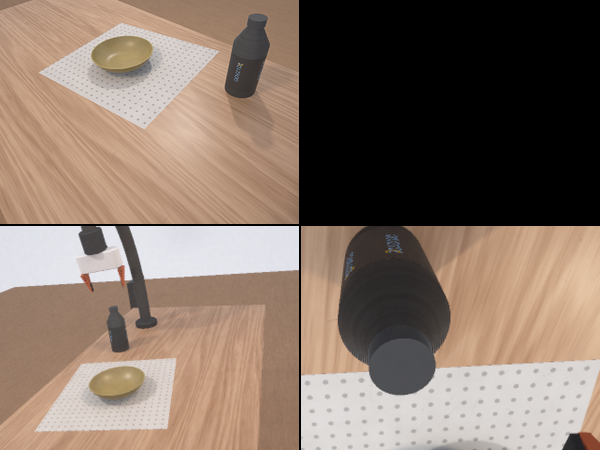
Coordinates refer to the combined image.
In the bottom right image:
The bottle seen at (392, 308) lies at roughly 0.183 metres from the camera.
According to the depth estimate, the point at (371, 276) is 0.194 metres from the camera.
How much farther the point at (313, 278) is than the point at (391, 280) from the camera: 0.104 metres.
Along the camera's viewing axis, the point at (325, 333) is 0.319 metres out.
